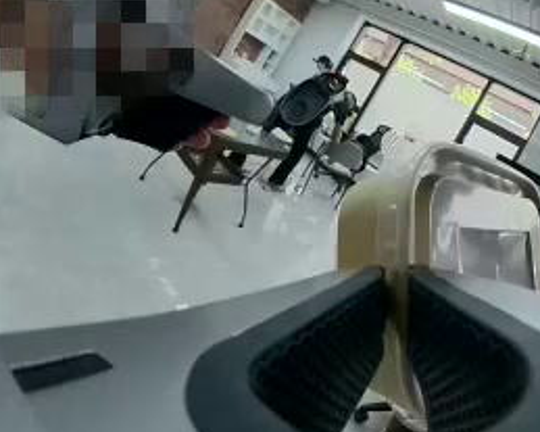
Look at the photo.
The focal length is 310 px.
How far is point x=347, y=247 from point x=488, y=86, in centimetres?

448.6 centimetres

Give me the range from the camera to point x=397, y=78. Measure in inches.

155.4 inches

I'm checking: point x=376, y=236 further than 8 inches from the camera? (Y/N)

N

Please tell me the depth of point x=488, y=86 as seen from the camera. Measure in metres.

3.231 metres

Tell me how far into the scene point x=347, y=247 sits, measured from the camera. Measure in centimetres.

13.4 centimetres

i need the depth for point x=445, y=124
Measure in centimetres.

366.3 centimetres

